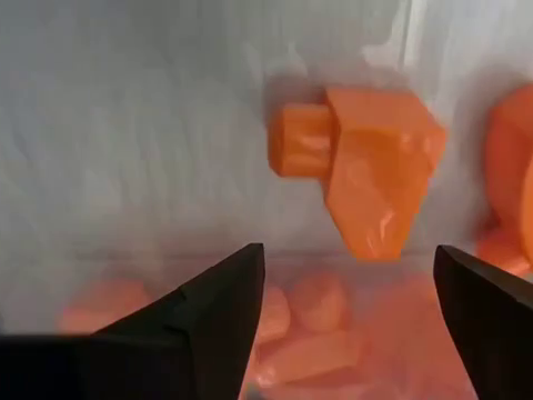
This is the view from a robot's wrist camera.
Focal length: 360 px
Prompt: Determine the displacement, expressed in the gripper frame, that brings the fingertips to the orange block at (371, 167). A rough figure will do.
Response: 1cm right, 2cm up, 3cm forward

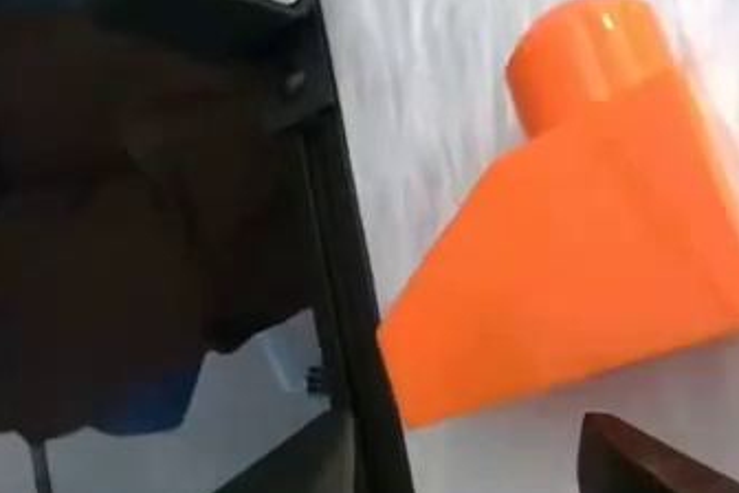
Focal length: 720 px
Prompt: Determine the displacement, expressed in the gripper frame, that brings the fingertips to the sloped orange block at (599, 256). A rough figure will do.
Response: 2cm right, 3cm up, 1cm forward

